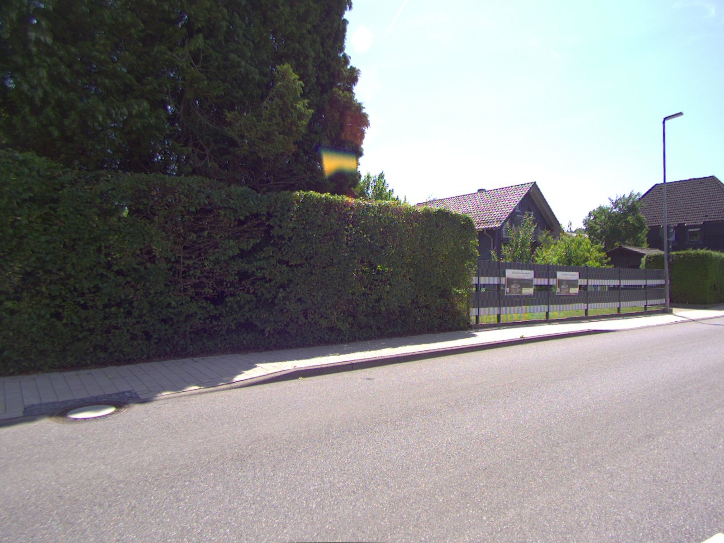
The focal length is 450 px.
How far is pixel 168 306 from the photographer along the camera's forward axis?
6.90 m

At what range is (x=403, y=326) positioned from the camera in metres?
10.1

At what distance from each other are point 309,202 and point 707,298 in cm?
2514

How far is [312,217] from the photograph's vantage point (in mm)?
8186

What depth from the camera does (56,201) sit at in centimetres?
580

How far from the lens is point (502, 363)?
755 centimetres

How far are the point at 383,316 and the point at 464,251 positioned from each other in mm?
2812

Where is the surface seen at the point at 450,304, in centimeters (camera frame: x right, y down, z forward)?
(219, 80, 1120)

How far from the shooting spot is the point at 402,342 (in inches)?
342

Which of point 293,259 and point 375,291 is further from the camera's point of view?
point 375,291

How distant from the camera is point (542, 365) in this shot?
24.3 ft

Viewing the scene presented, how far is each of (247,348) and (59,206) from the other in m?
3.57

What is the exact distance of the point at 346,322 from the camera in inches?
362

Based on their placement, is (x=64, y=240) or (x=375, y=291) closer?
(x=64, y=240)

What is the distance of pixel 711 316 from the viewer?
56.3 ft

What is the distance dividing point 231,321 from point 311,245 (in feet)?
6.59

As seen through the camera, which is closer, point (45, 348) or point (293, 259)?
point (45, 348)

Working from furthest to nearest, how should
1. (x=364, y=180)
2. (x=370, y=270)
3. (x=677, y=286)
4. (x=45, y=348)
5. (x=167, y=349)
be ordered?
1. (x=677, y=286)
2. (x=364, y=180)
3. (x=370, y=270)
4. (x=167, y=349)
5. (x=45, y=348)

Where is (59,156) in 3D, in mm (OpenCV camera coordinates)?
(-4349, -1585, 6169)

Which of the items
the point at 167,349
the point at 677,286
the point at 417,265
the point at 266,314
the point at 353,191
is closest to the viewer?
the point at 167,349

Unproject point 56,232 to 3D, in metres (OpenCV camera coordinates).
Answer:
(-4.14, -0.51, 5.82)

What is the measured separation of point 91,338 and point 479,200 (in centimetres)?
3680

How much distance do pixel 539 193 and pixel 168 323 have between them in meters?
37.3
